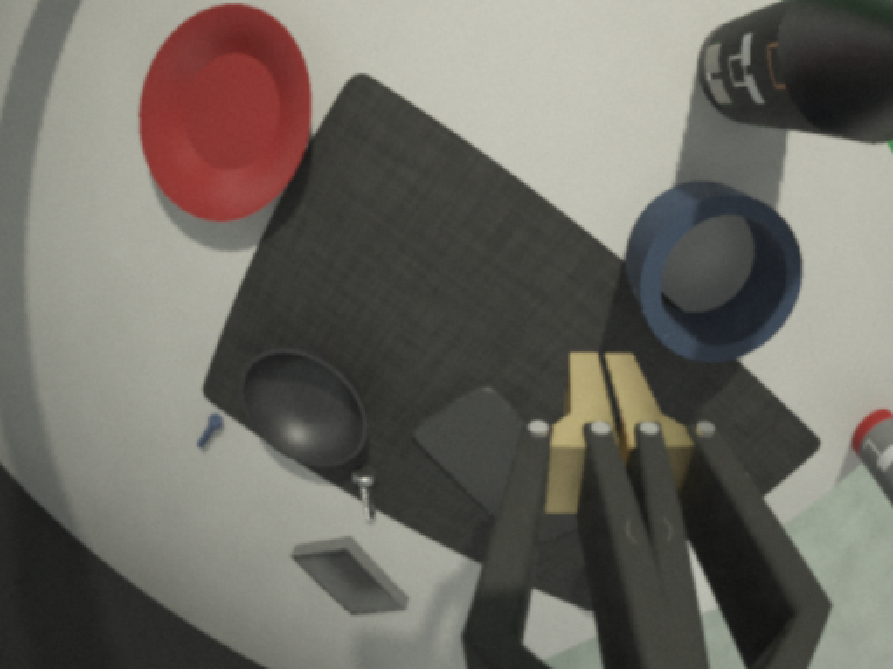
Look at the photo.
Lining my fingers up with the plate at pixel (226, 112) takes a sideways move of 8.6 inches to the left.
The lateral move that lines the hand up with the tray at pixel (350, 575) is 8.0 inches to the left.
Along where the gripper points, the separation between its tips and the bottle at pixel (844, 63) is 0.5 inches.
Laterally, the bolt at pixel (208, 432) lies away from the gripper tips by 11.9 inches to the left.
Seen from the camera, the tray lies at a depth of 17.8 inches.
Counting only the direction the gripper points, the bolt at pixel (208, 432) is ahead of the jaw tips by 5.6 inches.
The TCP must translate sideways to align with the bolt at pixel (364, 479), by 5.9 inches to the left.
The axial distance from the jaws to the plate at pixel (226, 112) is 5.9 inches.
